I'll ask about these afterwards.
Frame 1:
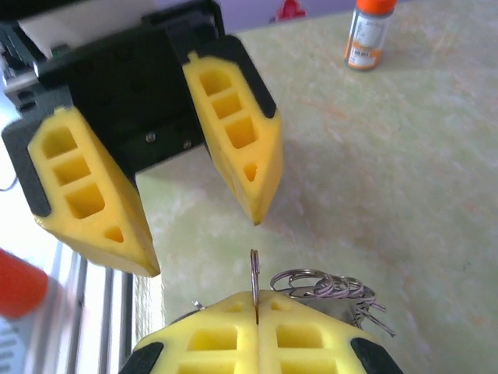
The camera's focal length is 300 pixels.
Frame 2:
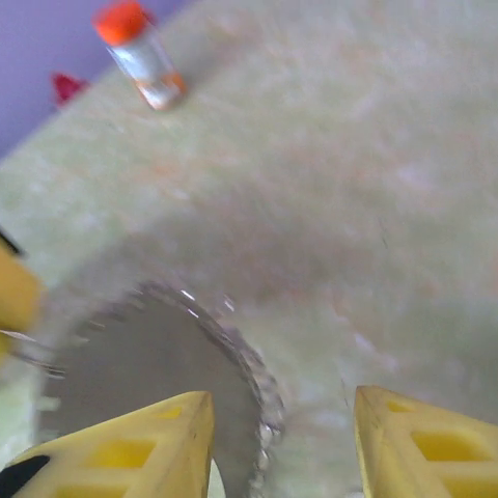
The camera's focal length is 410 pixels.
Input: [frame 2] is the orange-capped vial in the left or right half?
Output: Left
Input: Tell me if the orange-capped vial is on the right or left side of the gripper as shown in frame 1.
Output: Right
